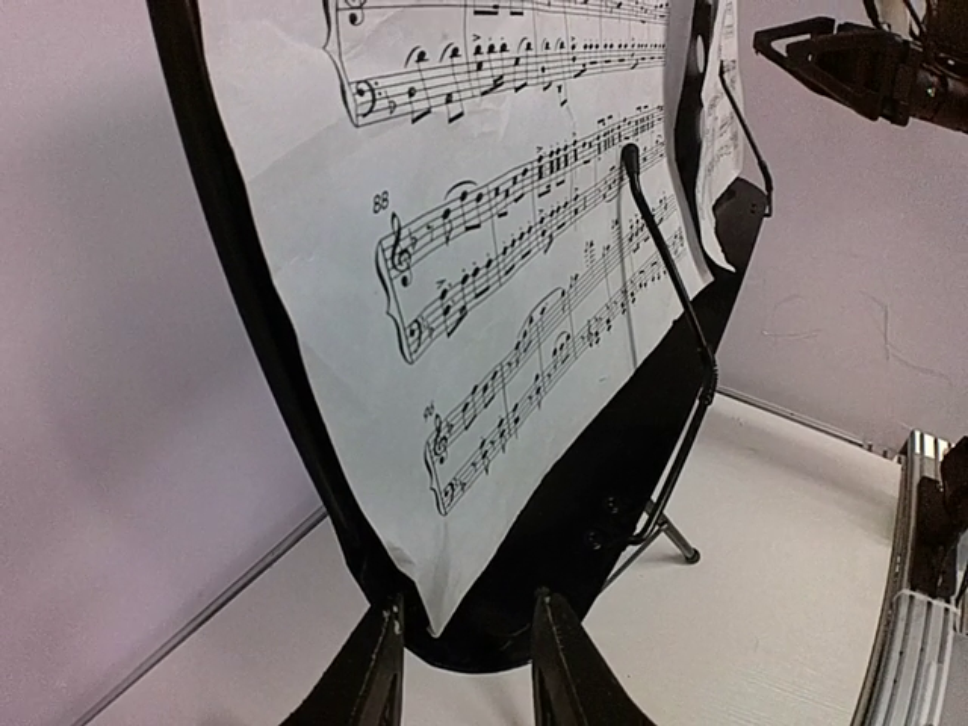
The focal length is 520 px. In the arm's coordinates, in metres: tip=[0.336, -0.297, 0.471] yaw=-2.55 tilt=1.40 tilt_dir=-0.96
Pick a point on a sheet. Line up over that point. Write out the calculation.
Sheet: pixel (499, 273)
Spot straight below the gripper: (478, 660)
Offset right in the image ≈ 0.010 m
Offset up in the image ≈ 0.057 m
Image right, in the arm's axes = (cos(yaw), sin(yaw)) = (cos(-2.55), sin(-2.55)) = (-0.830, -0.558)
Image up, in the arm's axes = (-sin(yaw), cos(yaw)) = (0.558, -0.830)
Move = offset right × image right + offset up × image up = 0.010 × (-0.830, -0.558) + 0.057 × (0.558, -0.830) = (0.024, -0.053) m
Goal = tip + move = (0.336, -0.297) + (0.024, -0.053) = (0.360, -0.350) m
Length of the move = √(0.024² + (-0.053)²) = 0.058 m
Lined up before the move (within 0.02 m)? 0.058 ≥ 0.02, so no
